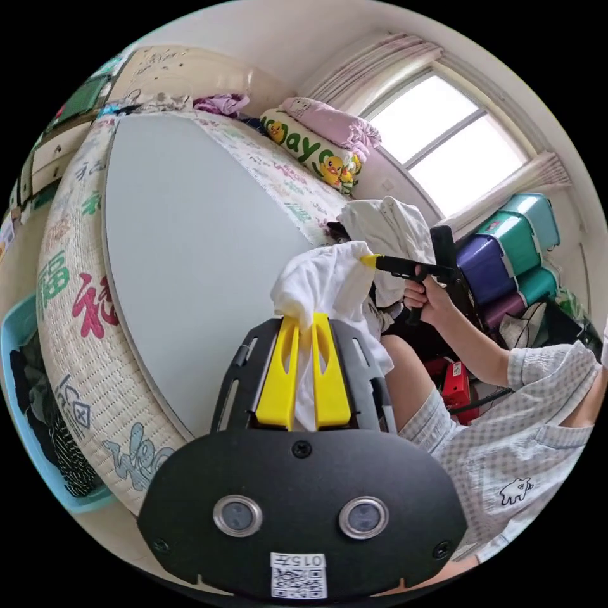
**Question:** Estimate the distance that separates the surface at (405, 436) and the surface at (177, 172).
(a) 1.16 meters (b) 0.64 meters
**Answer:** a

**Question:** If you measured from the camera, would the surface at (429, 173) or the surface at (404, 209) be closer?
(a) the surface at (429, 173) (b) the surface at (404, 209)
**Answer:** b

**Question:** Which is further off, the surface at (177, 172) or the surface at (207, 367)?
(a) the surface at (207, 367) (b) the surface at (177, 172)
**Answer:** b

